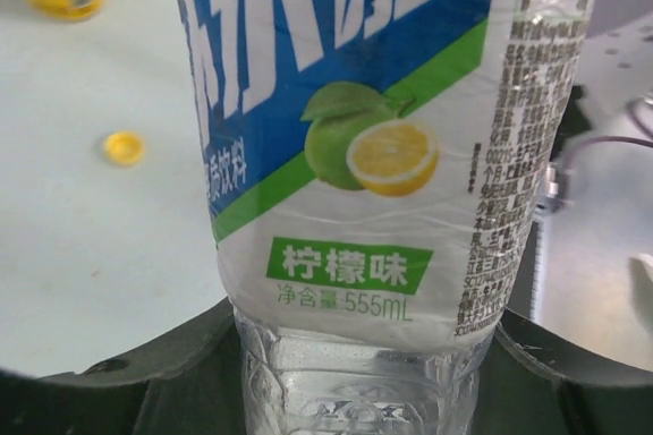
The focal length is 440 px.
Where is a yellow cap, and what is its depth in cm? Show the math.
Pixel: (125, 148)
Opposite edges: (124, 131), (124, 164)
Apparent size = 164 − 131 = 33 px
Real size ≈ 3.1 cm
Depth = focal length × real size / apparent size = 440 × 3.1 / 33 = 41.3 cm
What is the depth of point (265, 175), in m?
0.071
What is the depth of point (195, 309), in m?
0.374
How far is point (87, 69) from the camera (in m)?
0.426
